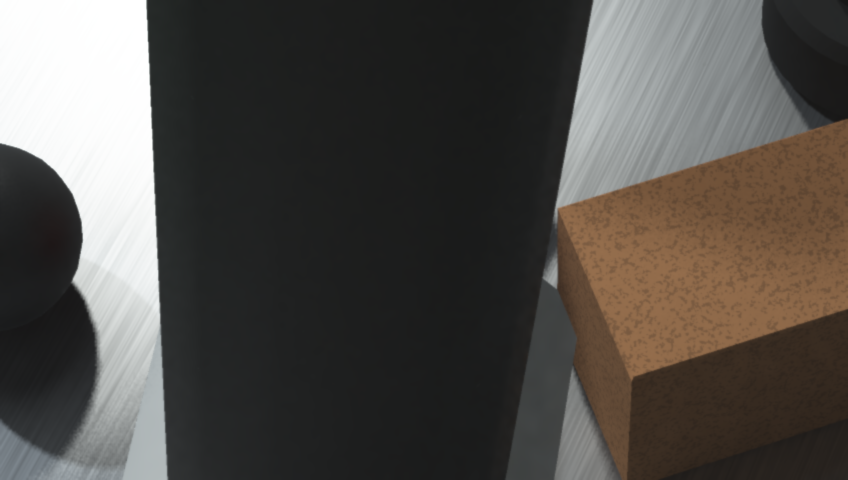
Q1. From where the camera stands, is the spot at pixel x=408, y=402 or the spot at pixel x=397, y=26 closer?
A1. spot at pixel x=397, y=26

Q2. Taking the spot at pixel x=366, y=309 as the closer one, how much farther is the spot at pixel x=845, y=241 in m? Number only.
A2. 0.269

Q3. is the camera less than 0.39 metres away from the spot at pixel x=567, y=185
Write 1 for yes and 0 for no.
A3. 0

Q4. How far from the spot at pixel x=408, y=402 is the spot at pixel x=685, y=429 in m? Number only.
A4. 0.259

